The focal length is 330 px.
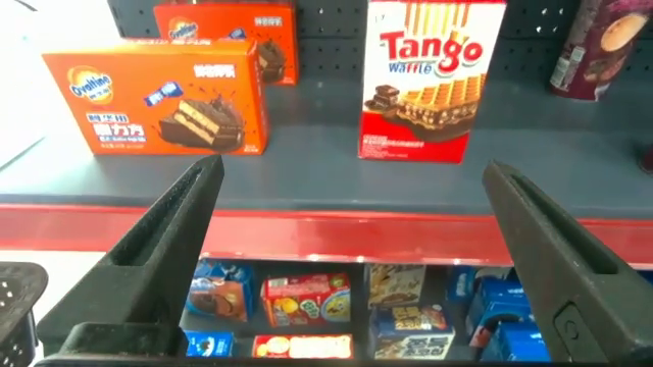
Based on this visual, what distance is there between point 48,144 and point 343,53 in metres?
0.379

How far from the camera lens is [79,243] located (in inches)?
10.90

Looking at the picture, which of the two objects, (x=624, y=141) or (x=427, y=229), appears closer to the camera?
(x=427, y=229)

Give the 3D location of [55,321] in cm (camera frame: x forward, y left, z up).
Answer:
(6.3, 5.2, -2.6)

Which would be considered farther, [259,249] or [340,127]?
[340,127]

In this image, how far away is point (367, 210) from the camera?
27.7 centimetres

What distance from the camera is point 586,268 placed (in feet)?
0.259

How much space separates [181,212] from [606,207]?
326 mm

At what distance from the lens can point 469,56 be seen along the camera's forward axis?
0.257 meters

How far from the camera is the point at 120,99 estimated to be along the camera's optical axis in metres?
0.301

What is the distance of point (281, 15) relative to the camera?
42.4 cm

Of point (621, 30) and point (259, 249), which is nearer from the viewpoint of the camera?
point (259, 249)

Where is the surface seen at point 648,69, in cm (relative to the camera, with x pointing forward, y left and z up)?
(45.7, -44.8, 16.4)

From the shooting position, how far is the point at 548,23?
445 millimetres

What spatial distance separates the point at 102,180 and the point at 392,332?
0.401 m

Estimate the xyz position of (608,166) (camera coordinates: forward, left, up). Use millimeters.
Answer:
(320, -276, 21)

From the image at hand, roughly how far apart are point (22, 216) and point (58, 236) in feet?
0.104

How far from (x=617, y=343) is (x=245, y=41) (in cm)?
31.1

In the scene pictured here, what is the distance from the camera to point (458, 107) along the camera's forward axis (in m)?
0.285

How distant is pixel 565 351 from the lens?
0.080 m

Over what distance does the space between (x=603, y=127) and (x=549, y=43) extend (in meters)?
0.156
